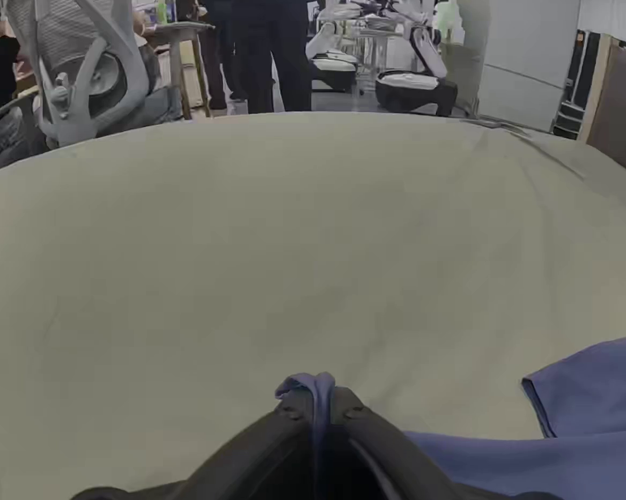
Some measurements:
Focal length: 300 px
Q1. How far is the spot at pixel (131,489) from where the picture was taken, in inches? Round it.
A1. 4 inches

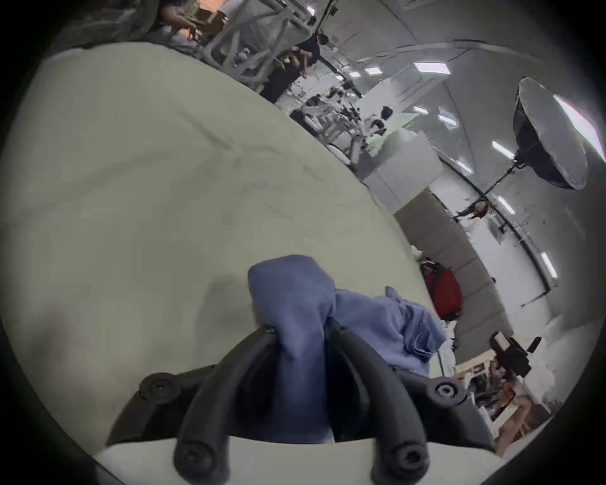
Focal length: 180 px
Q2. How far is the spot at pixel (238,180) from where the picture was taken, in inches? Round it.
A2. 8 inches

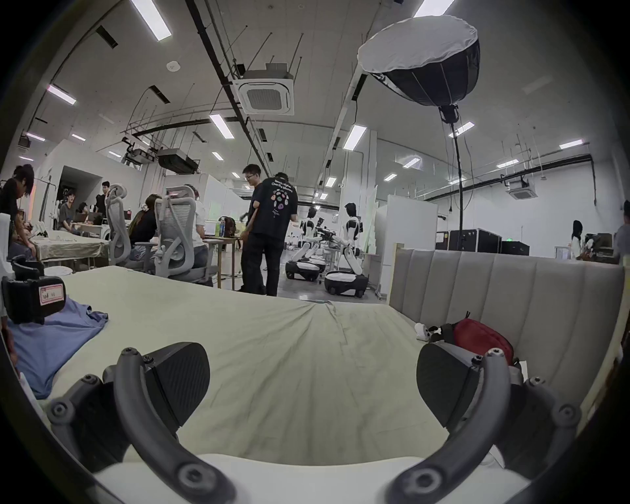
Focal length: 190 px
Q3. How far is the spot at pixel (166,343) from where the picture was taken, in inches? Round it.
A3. 14 inches

